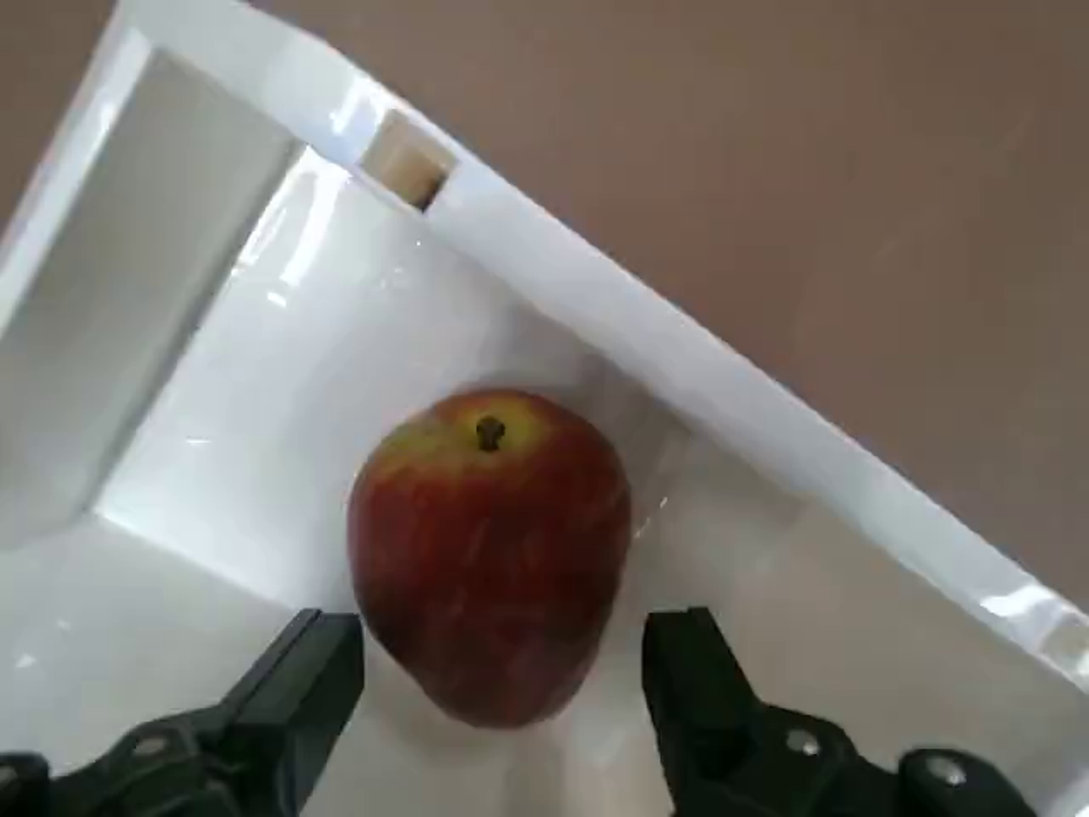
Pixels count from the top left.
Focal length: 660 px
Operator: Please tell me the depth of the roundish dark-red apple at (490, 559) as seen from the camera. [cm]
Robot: around 14.0 centimetres
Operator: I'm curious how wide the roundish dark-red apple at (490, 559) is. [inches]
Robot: around 2.7 inches
